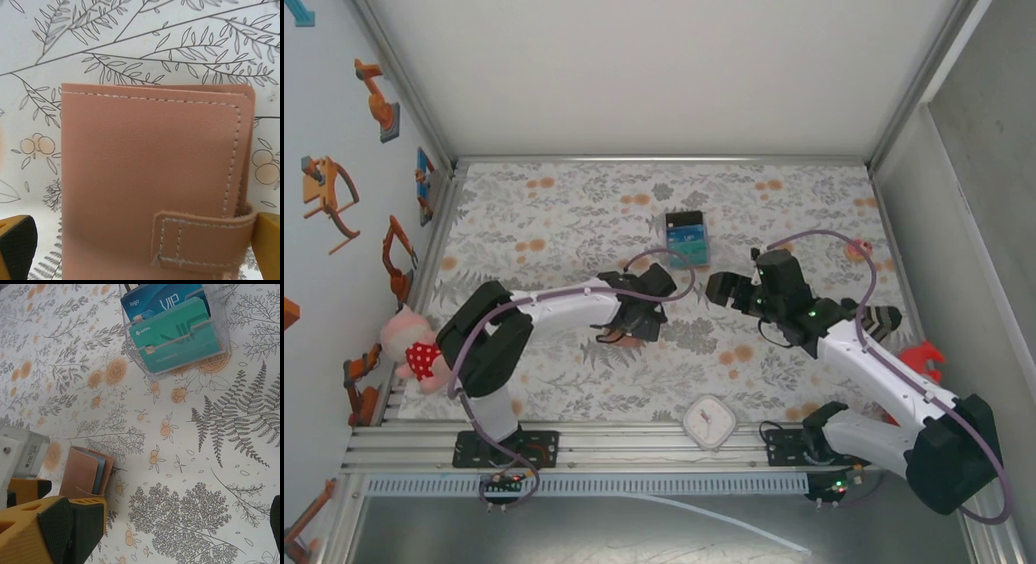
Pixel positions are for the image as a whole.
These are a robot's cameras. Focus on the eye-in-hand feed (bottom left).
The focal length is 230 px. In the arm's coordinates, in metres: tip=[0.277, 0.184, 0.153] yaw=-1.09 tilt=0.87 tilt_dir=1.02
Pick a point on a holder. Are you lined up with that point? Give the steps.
Holder: pixel (84, 472)
Spot straight below the gripper: (251, 493)
Error right in the picture ~ -0.174 m
Error up in the picture ~ 0.023 m
Picture right, in the arm's axes = (cos(yaw), sin(yaw)) = (cos(-1.09), sin(-1.09)) = (0.462, -0.887)
Picture up, in the arm's axes = (-sin(yaw), cos(yaw)) = (0.887, 0.462)
Move = error right * picture right + error up * picture up = -0.174 * (0.462, -0.887) + 0.023 * (0.887, 0.462) = (-0.060, 0.165) m
New position = tip + move = (0.277, 0.184) + (-0.060, 0.165) = (0.217, 0.349) m
Length of the move = sqrt((-0.060)**2 + 0.165**2) = 0.176 m
Lined up (within 0.02 m)? 0.176 >= 0.02, so no
